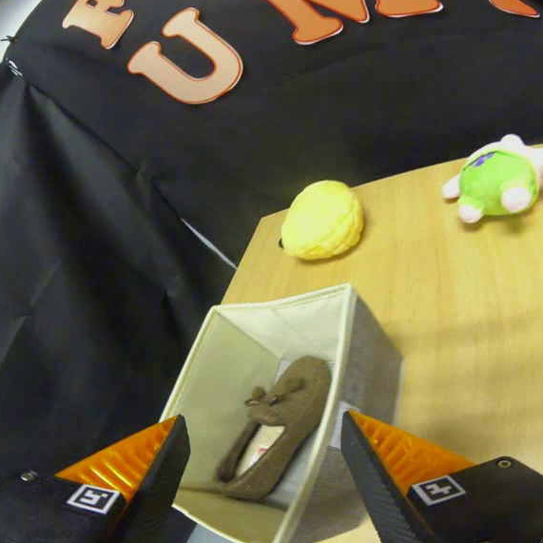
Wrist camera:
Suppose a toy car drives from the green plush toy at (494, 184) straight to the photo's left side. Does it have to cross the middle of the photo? Yes.
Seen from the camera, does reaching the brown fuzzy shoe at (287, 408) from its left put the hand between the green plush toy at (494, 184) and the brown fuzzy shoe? No.
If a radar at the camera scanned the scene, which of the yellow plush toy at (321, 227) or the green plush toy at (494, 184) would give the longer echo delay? The yellow plush toy.
